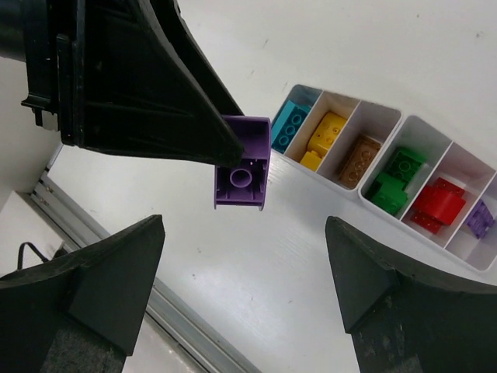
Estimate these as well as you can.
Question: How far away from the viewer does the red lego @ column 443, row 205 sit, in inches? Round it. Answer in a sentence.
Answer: It's roughly 13 inches from the lens.

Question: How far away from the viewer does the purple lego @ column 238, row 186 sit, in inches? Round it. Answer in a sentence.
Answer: It's roughly 7 inches from the lens.

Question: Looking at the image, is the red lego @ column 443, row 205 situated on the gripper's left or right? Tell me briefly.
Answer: Right, that's it.

